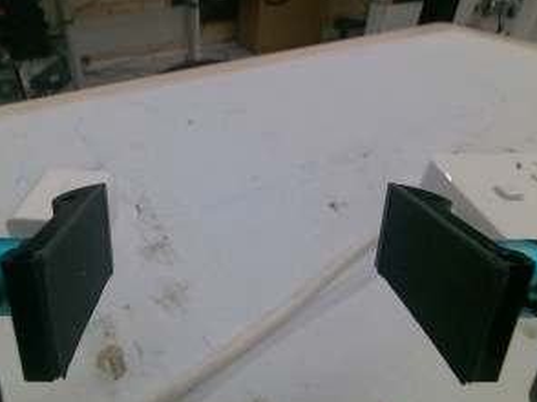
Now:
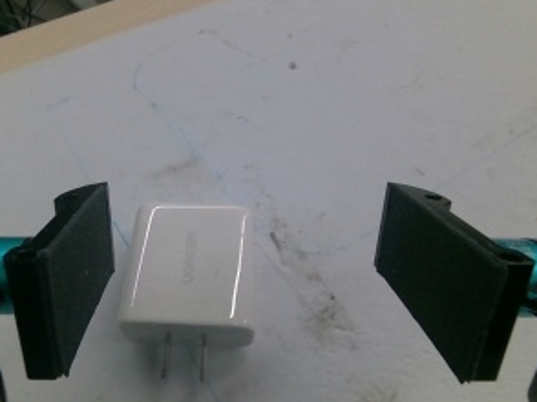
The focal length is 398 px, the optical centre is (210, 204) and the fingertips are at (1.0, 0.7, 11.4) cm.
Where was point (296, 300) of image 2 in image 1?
[140, 238]
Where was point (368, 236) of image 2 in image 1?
[204, 209]
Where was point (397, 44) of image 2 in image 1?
[269, 113]
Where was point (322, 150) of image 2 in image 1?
[191, 165]
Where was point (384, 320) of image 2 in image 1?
[196, 251]
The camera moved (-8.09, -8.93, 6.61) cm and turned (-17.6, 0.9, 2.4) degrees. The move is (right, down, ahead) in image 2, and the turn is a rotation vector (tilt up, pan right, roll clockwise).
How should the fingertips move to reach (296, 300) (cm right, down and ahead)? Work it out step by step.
Same point in image 1: (140, 238)
Lens distortion: small
Corrected for the turn = (140, 238) rotated by (17.6, -0.9, -2.4) degrees = (131, 117)
Parallax in y = 117 - 300 = -183 px
Pixels from centre = 117 - 204 = -87 px
Depth = (focal length × move down - pixels from centre × move ahead) / parallax = (398 × (-8.93) - (-87) × 6.61) / (-183) = (-3554.14 - (-575.07)) / (-183) = -2979.07 / (-183) = 16.3 cm
Right of the camera = (x - centre x) × depth / focal length = (296 - 210) × 16.3 / 398 = 3.5 cm
Down from the camera = (y - centre y) × depth / focal length = (300 - 204) × 16.3 / 398 = 3.9 cm
Offset = (right, down, depth) - fingertips = (3.5, 3.9, 16.3) - (1.0, 0.7, 11.4) = (2.5, 3.2, 4.9) cm
Between the fingers? no
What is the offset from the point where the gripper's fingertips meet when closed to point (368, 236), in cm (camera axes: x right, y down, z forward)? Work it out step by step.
Same point in image 1: (204, 209)
Lens distortion: small
Corrected for the turn = (204, 209) rotated by (17.6, -0.9, -2.4) degrees = (195, 84)
Parallax in x = 195 - 368 = -173 px
Pixels from centre = 195 - 210 = -15 px
Depth = (focal length × move right - pixels from centre × move ahead) / parallax = (398 × (-8.09) - (-15) × 6.61) / (-173) = (-3219.82 - (-99.15)) / (-173) = -3120.67 / (-173) = 18.0 cm
Right of the camera = (x - centre x) × depth / focal length = (368 - 210) × 18.0 / 398 = 7.1 cm
Down from the camera = (y - centre y) × depth / focal length = (236 - 204) × 18.0 / 398 = 1.4 cm
Offset = (right, down, depth) - fingertips = (7.1, 1.4, 18.0) - (1.0, 0.7, 11.4) = (6.1, 0.7, 6.6) cm
Between the fingers? no
